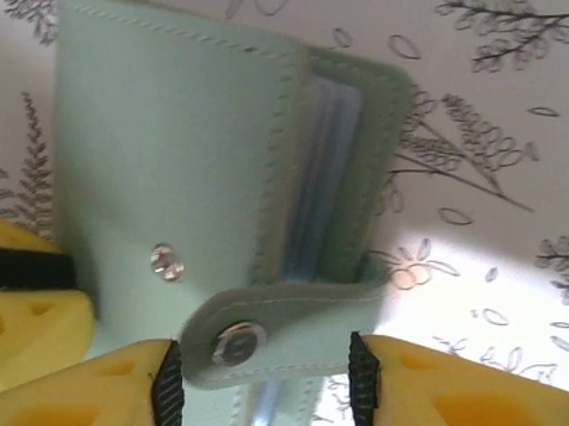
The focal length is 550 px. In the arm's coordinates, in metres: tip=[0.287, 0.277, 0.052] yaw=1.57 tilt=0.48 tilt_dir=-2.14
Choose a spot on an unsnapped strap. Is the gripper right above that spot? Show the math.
Unsnapped strap: at (283, 330)
Going straight down, the gripper lands at: (290, 330)
Gap right in the picture: about -0.001 m
Gap up in the picture: about 0.000 m
Picture right, in the arm's axes = (cos(yaw), sin(yaw)) = (cos(1.57), sin(1.57)) = (0.001, 1.000)
Picture up, in the arm's axes = (-sin(yaw), cos(yaw)) = (-1.000, 0.001)
Move = gap right * picture right + gap up * picture up = -0.001 * (0.001, 1.000) + 0.000 * (-1.000, 0.001) = (0.000, -0.001) m
Target = tip + move = (0.287, 0.277) + (0.000, -0.001) = (0.287, 0.276) m
Distance to move = sqrt(0.000^2 + (-0.001)^2) = 0.001 m
Lined up (within 0.02 m)? 0.001 < 0.02, so yes
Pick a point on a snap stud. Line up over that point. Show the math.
Snap stud: at (167, 264)
Going straight down, the gripper lands at: (290, 330)
Gap right in the picture: about -0.030 m
Gap up in the picture: about 0.008 m
Picture right, in the arm's axes = (cos(yaw), sin(yaw)) = (cos(1.57), sin(1.57)) = (0.001, 1.000)
Picture up, in the arm's axes = (-sin(yaw), cos(yaw)) = (-1.000, 0.001)
Move = gap right * picture right + gap up * picture up = -0.030 * (0.001, 1.000) + 0.008 * (-1.000, 0.001) = (-0.008, -0.030) m
Target = tip + move = (0.287, 0.277) + (-0.008, -0.030) = (0.279, 0.247) m
Distance to move = sqrt((-0.008)^2 + (-0.030)^2) = 0.031 m
Lined up before moving (within 0.02 m)? 0.031 >= 0.02, so no
